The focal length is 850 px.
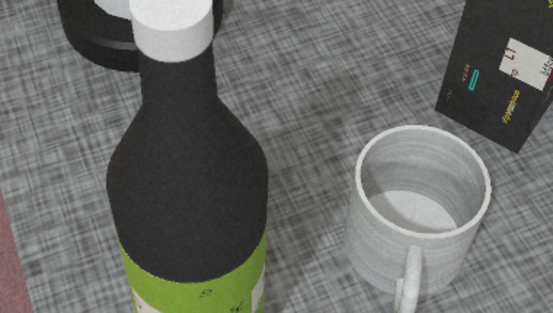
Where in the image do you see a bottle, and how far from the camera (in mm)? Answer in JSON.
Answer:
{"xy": [188, 197], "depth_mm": 361}

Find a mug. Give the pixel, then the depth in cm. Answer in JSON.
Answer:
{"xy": [419, 200], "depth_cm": 60.7}

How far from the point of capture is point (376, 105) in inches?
25.91

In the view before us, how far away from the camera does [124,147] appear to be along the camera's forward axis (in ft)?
1.218

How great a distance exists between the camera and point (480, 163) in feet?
1.757

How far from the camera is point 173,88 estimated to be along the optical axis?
1.048 feet

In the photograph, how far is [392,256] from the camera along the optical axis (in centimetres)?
53.3
